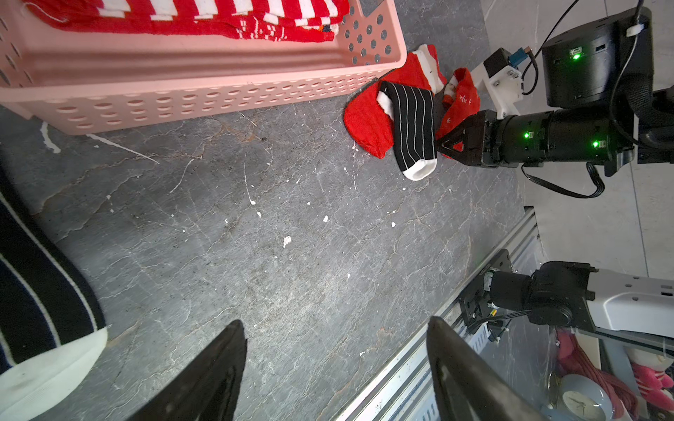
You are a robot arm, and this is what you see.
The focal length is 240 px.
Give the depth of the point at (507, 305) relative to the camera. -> ~41.6 centimeters
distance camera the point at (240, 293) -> ~21.8 centimeters
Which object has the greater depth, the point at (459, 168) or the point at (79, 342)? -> the point at (459, 168)
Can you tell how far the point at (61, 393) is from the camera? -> ~15.0 centimeters
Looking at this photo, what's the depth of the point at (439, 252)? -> ~38.9 centimeters
